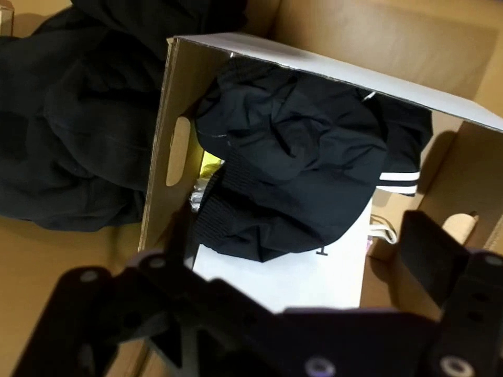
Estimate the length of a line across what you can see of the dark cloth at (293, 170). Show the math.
Physical span ≈ 24.1 cm
Opposite edges: (203, 147), (373, 191)
Apparent span = √((373 - 203)² + (191 - 147)²) = 176 px
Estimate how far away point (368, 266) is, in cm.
67.8
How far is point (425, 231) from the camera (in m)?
0.141
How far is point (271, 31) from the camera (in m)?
0.645
